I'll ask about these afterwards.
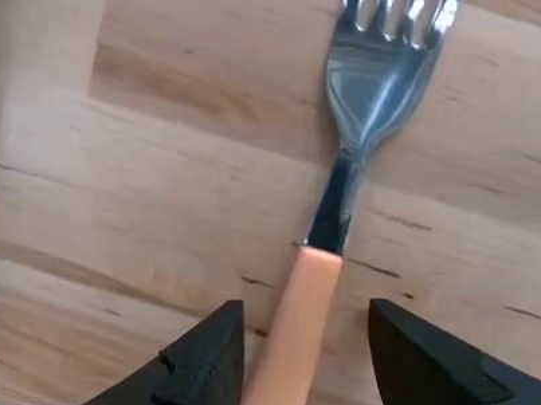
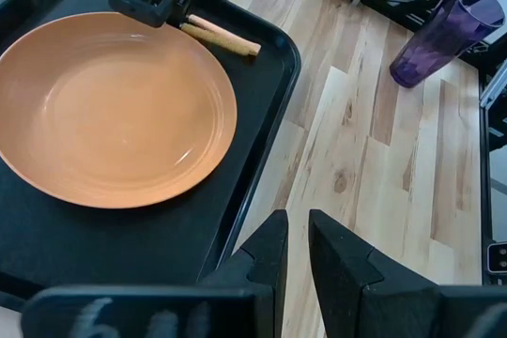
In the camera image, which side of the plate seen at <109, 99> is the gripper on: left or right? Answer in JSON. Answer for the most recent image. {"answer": "right"}
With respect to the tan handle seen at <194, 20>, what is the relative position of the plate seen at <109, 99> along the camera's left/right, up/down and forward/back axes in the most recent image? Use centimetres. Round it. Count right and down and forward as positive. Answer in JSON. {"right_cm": -8, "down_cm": 13, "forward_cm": -8}
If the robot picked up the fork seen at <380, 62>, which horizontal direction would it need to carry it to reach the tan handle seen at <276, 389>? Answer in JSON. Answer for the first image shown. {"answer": "left"}
